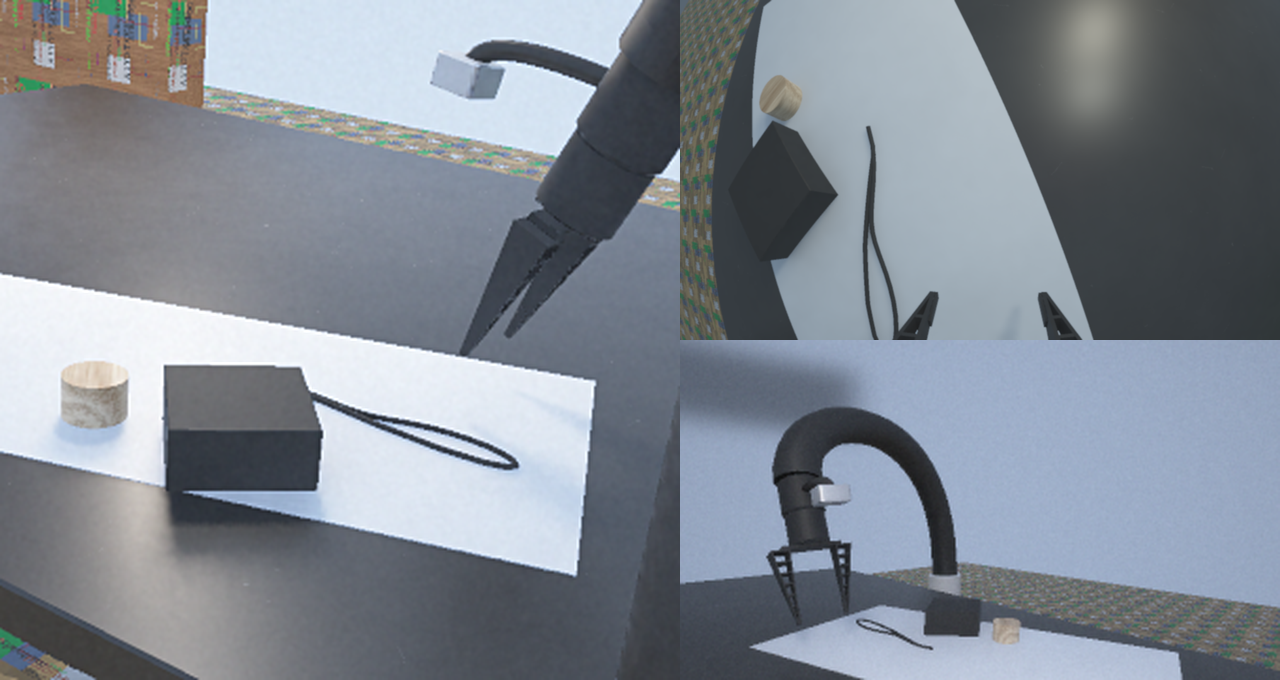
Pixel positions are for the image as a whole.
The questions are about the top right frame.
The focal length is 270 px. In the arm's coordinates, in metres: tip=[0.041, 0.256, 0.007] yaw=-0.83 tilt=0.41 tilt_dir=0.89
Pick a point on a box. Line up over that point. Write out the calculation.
Box: pixel (780, 192)
Where the gripper would land: (991, 283)
Error right in the picture ≈ -0.167 m
Error up in the picture ≈ 0.061 m
Picture right, in the arm's axes = (cos(yaw), sin(yaw)) = (cos(-0.83), sin(-0.83)) = (0.675, -0.738)
Picture up, in the arm's axes = (-sin(yaw), cos(yaw)) = (0.738, 0.675)
Move = error right × picture right + error up × picture up = -0.167 × (0.675, -0.738) + 0.061 × (0.738, 0.675) = (-0.068, 0.164) m
Target = tip + move = (0.041, 0.256) + (-0.068, 0.164) = (-0.027, 0.420) m
Distance to move = √((-0.068)² + 0.164²) = 0.178 m
Already lined up (within 0.02 m)? 0.178 ≥ 0.02, so no
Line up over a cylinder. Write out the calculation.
Cylinder: pixel (781, 98)
Where the gripper would land: (991, 283)
Error right in the picture ≈ -0.199 m
Error up in the picture ≈ 0.150 m
Picture right, in the arm's axes = (cos(yaw), sin(yaw)) = (cos(-0.83), sin(-0.83)) = (0.675, -0.738)
Picture up, in the arm's axes = (-sin(yaw), cos(yaw)) = (0.738, 0.675)
Move = error right × picture right + error up × picture up = -0.199 × (0.675, -0.738) + 0.150 × (0.738, 0.675) = (-0.024, 0.248) m
Target = tip + move = (0.041, 0.256) + (-0.024, 0.248) = (0.017, 0.504) m
Distance to move = √((-0.024)² + 0.248²) = 0.249 m
Already lined up (within 0.02 m)? 0.249 ≥ 0.02, so no
